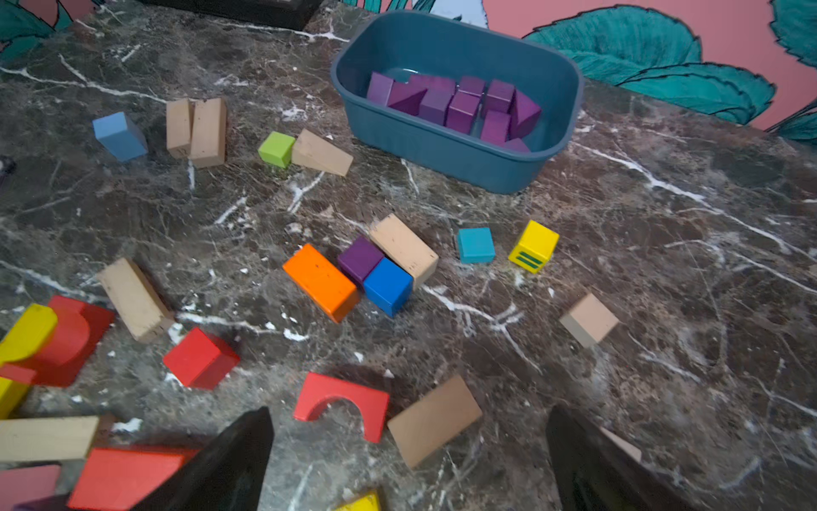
| the red arch horizontal offset from tool tip | left: 3.9 centimetres |
| gripper aim correction toward the dark blue storage bin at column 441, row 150 | right: 3.5 centimetres; up: 5.4 centimetres |
| fingers to the dark blue storage bin forward along the gripper's axis | 23.9 centimetres |
| sideways offset of the loose purple cube from fingertips | left: 3.9 centimetres |
| the loose purple cube forward distance from tips along the gripper's pointing direction | 15.5 centimetres |
| gripper advance needed to reach the red arch | 7.8 centimetres |
